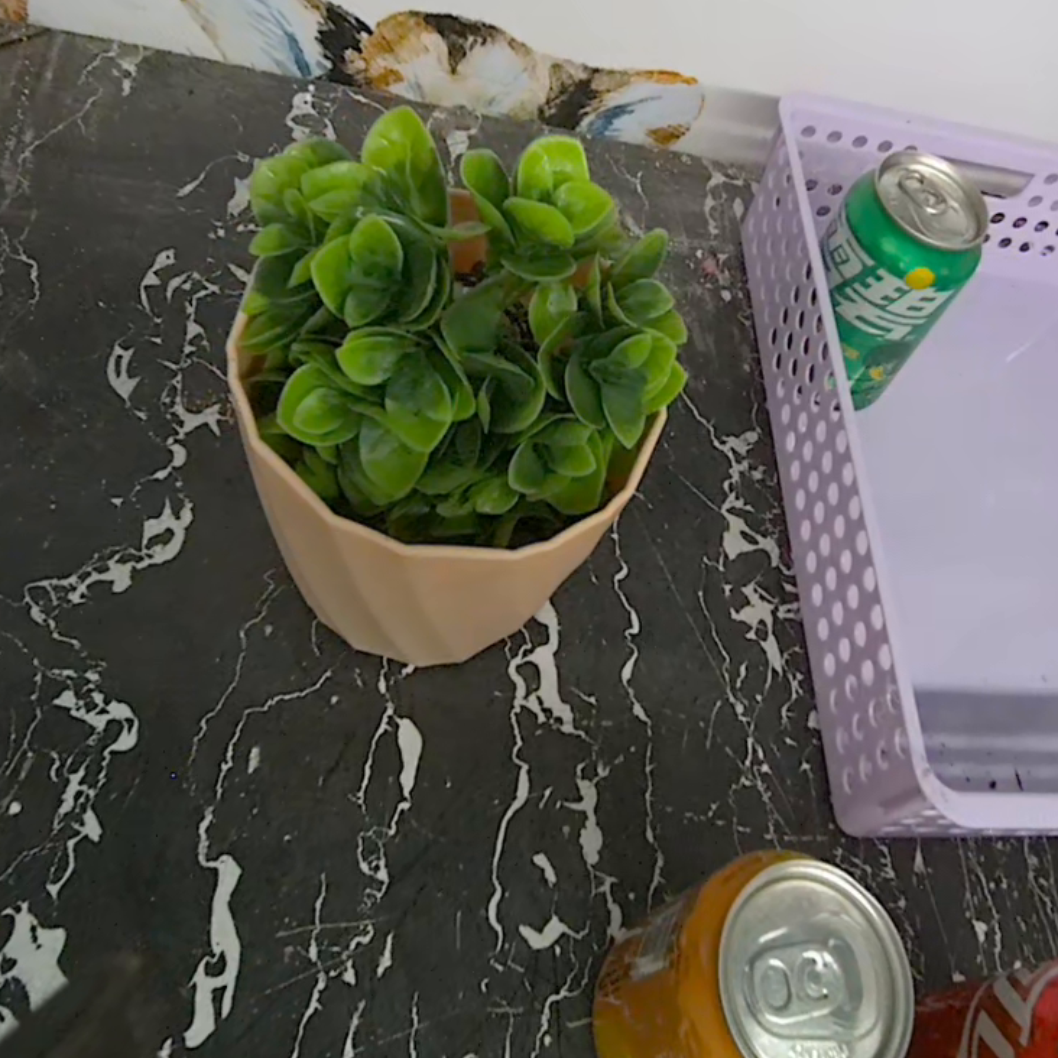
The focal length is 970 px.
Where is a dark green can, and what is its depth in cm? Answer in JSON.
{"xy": [904, 242], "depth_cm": 41.6}
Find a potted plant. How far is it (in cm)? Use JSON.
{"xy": [460, 325], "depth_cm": 27.4}
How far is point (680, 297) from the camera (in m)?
0.518
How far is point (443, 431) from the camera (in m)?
0.277
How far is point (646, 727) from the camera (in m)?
0.392
